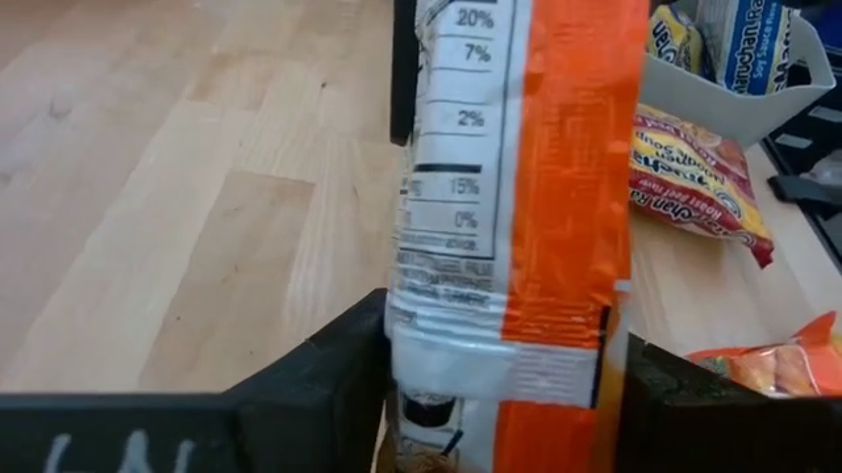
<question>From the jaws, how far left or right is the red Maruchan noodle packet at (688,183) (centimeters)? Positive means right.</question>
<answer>+15.2</answer>
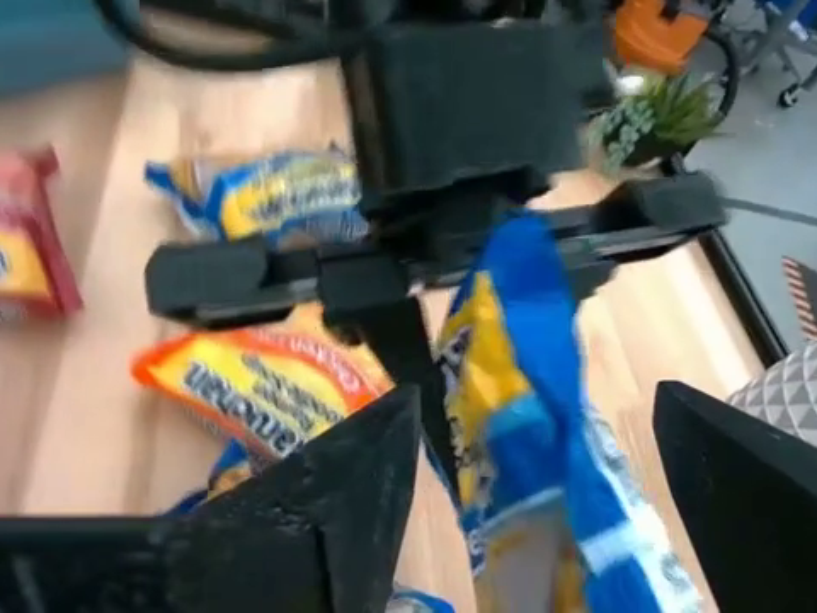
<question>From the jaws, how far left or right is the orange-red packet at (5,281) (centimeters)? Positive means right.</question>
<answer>-24.2</answer>
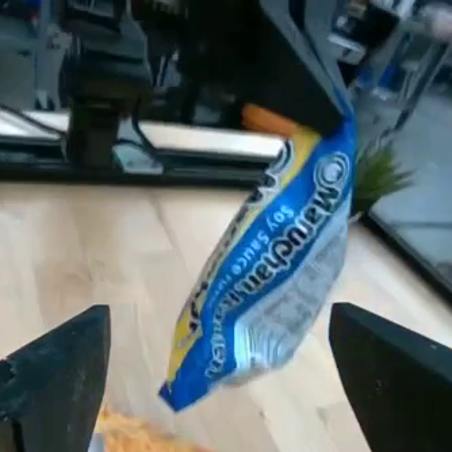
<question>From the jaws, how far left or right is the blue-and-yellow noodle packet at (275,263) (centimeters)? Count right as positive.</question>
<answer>+2.6</answer>
